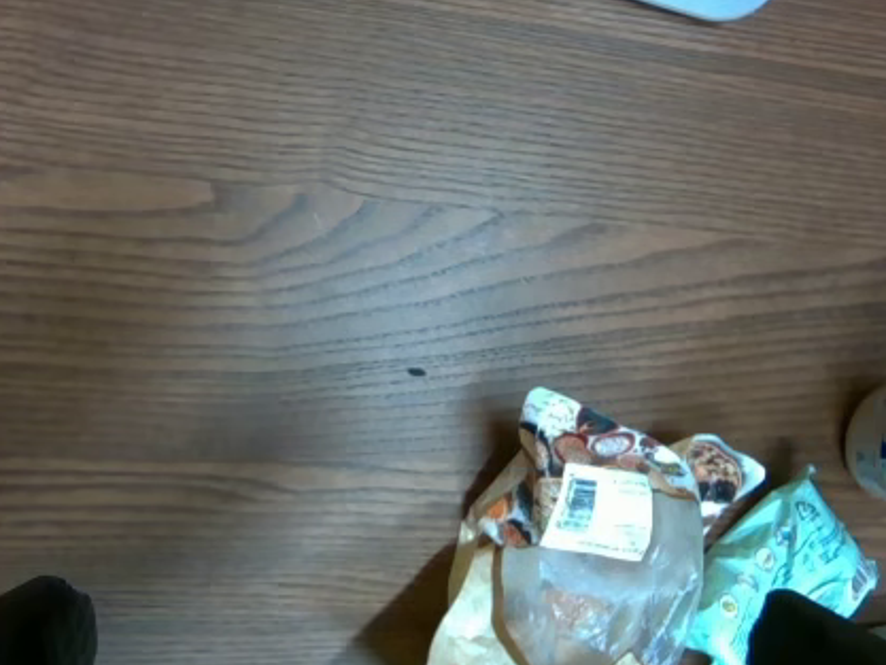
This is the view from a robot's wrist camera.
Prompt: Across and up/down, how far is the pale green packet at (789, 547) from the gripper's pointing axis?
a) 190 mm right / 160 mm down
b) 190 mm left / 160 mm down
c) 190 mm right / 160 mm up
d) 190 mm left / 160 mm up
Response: a) 190 mm right / 160 mm down

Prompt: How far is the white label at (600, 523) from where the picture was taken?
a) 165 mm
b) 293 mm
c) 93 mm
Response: b) 293 mm

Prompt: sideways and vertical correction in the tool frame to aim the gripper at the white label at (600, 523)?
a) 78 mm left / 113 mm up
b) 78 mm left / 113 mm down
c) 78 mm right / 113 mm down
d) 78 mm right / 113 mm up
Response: c) 78 mm right / 113 mm down

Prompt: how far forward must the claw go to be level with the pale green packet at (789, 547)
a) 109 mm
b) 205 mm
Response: b) 205 mm

